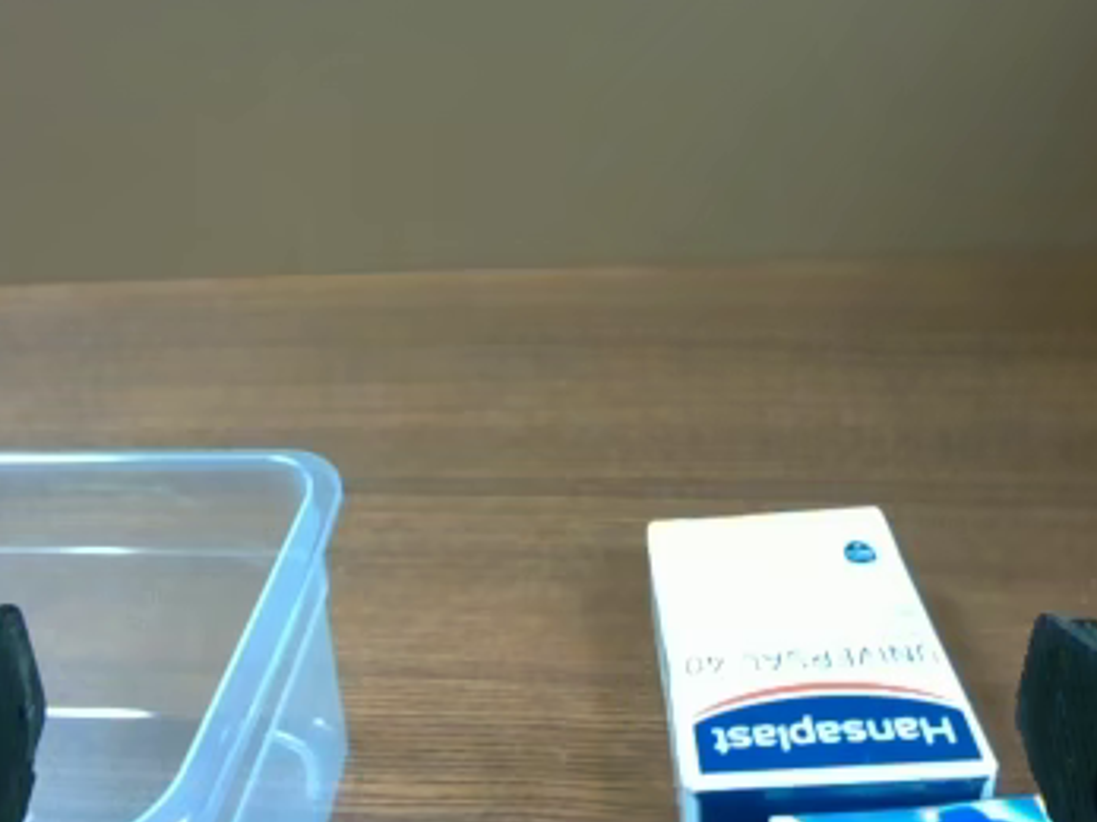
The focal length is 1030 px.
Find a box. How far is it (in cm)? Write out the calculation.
Position in the image: (814, 700)
Edges: (664, 694), (946, 659)
Apparent size = sqrt((946 - 664)^2 + (694 - 659)^2) = 284 px
Real size ≈ 8.0 cm
Depth = focal length * real size / apparent size = 1030 * 8.0 / 284 = 29.0 cm
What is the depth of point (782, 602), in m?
0.314
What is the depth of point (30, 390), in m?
0.540
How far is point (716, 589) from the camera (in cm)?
32.0
